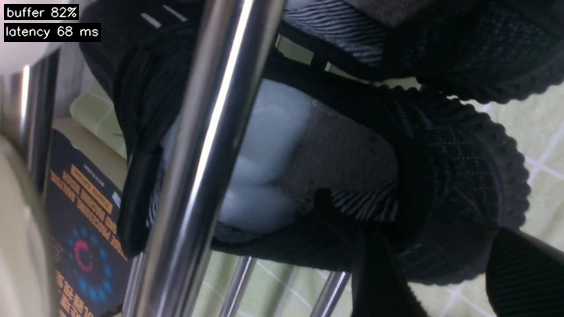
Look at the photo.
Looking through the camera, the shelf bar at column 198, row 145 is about 2.9 in away.
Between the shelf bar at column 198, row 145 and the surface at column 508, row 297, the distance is 3.5 in.
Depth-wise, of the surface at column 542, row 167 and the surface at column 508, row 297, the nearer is the surface at column 508, row 297.
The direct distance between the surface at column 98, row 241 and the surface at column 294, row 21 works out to 18.5 in.
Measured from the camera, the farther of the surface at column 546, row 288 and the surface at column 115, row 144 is the surface at column 115, row 144.
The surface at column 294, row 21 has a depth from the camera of 5.1 in.
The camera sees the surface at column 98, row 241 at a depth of 19.9 in.
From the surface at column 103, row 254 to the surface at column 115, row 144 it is 5.7 in.
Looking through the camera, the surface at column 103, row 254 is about 19.9 in away.
